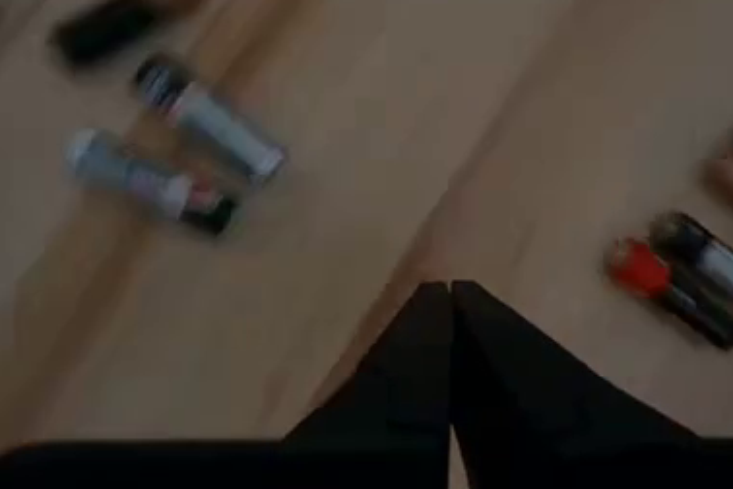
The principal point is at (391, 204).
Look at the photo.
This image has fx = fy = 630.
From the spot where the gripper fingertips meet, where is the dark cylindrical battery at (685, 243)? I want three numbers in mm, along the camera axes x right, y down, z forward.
[86, -6, 94]

